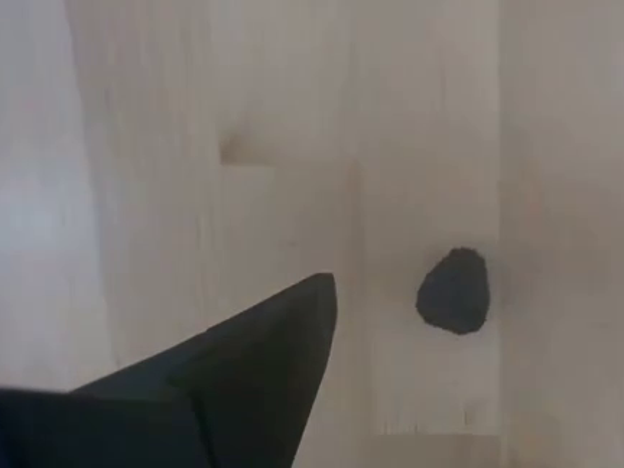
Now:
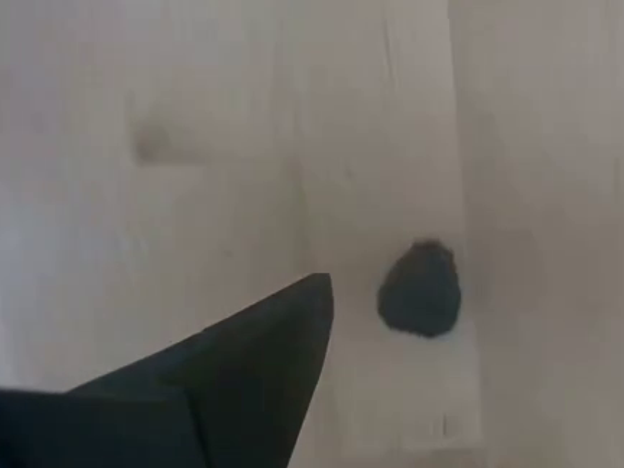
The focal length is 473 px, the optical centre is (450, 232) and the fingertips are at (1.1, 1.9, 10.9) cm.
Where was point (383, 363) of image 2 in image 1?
[417, 354]
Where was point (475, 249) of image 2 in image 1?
[506, 253]
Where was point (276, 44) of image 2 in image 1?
[347, 63]
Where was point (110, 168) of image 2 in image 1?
[198, 167]
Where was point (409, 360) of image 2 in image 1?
[440, 354]
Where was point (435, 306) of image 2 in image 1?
[467, 306]
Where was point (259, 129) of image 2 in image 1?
[325, 138]
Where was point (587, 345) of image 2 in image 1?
[601, 350]
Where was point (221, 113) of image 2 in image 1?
[295, 123]
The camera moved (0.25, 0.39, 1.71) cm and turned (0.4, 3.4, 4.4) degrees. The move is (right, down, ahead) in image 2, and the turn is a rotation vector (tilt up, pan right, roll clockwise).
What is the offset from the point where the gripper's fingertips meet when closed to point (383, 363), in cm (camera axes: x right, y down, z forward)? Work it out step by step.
In image 1: (417, 354)
Lens distortion: small
Without the rotation = (417, 354) rotated by (-0.4, -3.4, -4.4) degrees = (398, 361)
Disparity in x = 398 − 383 = 15 px
Pixels from centre = 398 − 450 = -52 px
Depth = (focal length × move right − pixels from centre × move ahead) ÷ disparity = (473 × 0.25 − (-52) × 1.71) ÷ 15 = (118.25 − (-88.92)) ÷ 15 = 207.17 ÷ 15 = 13.8 cm
Right of the camera = (x − centre x) × depth ÷ focal length = (383 − 450) × 13.8 ÷ 473 = -2.0 cm
Down from the camera = (y − centre y) × depth ÷ focal length = (363 − 232) × 13.8 ÷ 473 = 3.8 cm
From the fingertips = (right, down, depth) − fingertips = (-2.0, 3.8, 13.8) − (1.1, 1.9, 10.9) = (-3.1, 1.9, 2.9) cm
Would closing now pinch that exact spot? no
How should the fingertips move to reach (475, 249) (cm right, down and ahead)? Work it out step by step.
In image 1: (506, 253)
Lens distortion: small
Without the rotation = (506, 253) rotated by (-0.4, -3.4, -4.4) degrees = (479, 253)
Disparity in x = 479 − 475 = 4 px, too small to triangulate
Depth ≈ 14.2 cm
Right of the camera = (x − centre x) × depth ÷ focal length = (475 − 450) × 14.2 ÷ 473 = 0.8 cm
Down from the camera = (y − centre y) × depth ÷ focal length = (249 − 232) × 14.2 ÷ 473 = 0.5 cm
From the fingertips = (right, down, depth) − fingertips = (0.8, 0.5, 14.2) − (1.1, 1.9, 10.9) = (-0.3, -1.4, 3.3) cm
Would closing now pinch that exact spot? no
